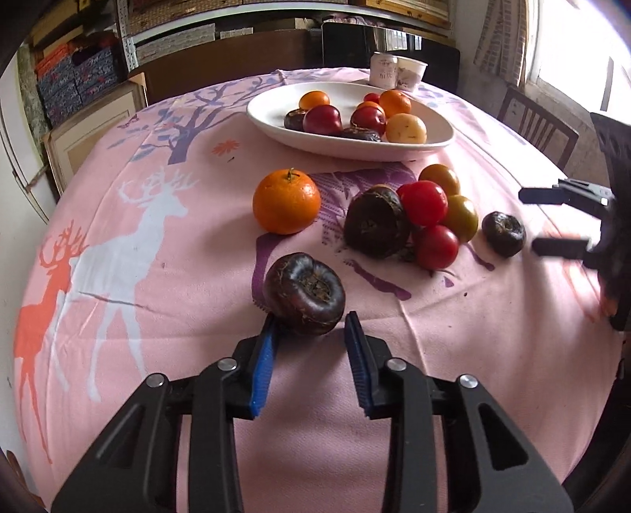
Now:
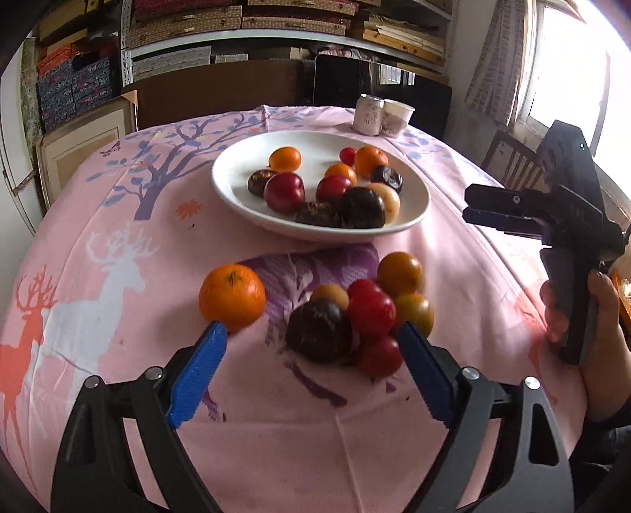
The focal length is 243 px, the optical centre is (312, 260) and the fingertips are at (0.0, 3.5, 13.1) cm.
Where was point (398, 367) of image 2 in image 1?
[455, 258]
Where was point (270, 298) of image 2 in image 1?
[322, 206]
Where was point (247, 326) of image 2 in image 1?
[302, 230]
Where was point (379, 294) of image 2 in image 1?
[431, 183]
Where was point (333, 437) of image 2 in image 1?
[404, 331]
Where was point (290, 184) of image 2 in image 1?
[328, 113]
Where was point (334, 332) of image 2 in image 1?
[396, 214]
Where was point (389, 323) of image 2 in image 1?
[443, 212]
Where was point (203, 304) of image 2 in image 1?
[258, 207]
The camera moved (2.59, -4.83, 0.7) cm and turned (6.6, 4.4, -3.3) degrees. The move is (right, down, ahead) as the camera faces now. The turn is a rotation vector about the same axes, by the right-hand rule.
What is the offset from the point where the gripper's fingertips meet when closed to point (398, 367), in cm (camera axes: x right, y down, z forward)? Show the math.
Same point in image 1: (455, 258)
Lens distortion: too large to triangulate
Depth by eye ≈ 13.3 cm
Right of the camera ≈ 5.3 cm
Down from the camera ≈ 6.6 cm
Offset = (right, down, depth) - fingertips = (5.3, 6.6, 13.3) - (0.0, 3.5, 13.1) = (5.3, 3.1, 0.2) cm
Is that point where the fingertips would close? no
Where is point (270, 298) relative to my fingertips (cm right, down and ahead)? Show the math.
Same point in image 1: (322, 206)
Lens distortion: small
Corrected for the turn = (322, 206) rotated by (-6.6, -4.4, 3.3) degrees = (306, 235)
Shift in y = 235 - 298 = -63 px
Pixels from centre = 235 - 260 = -25 px
Depth = (focal length × move down - pixels from centre × move ahead) / shift = (243 × (-4.83) - (-25) × 0.7) / (-63) = (-1173.69 - (-17.5)) / (-63) = -1156.19 / (-63) = 18.4 cm
Right of the camera = (x - centre x) × depth / focal length = (270 - 312) × 18.4 / 243 = -3.2 cm
Down from the camera = (y - centre y) × depth / focal length = (298 - 260) × 18.4 / 243 = 2.9 cm
Offset = (right, down, depth) - fingertips = (-3.2, 2.9, 18.4) - (0.0, 3.5, 13.1) = (-3.2, -0.6, 5.3) cm
Is that point where the fingertips would close? no
